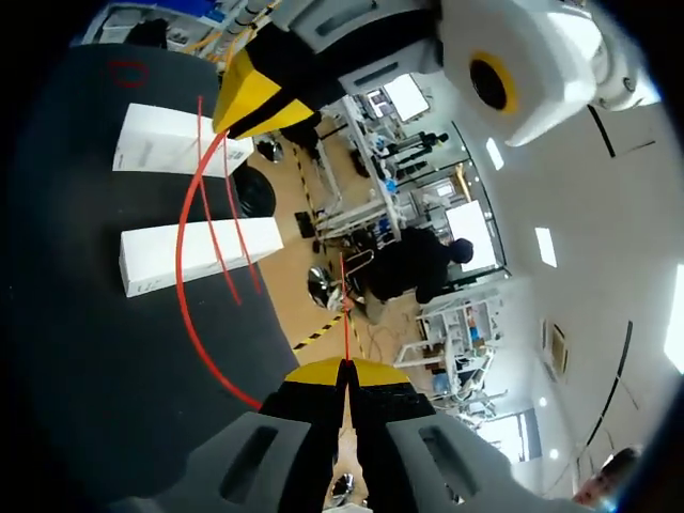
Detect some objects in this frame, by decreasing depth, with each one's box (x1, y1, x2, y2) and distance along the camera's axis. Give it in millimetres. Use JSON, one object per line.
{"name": "white workbench", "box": [317, 96, 401, 239], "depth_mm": 2040}
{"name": "computer monitor", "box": [366, 89, 393, 119], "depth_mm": 1974}
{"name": "black round object", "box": [232, 165, 276, 217], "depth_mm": 990}

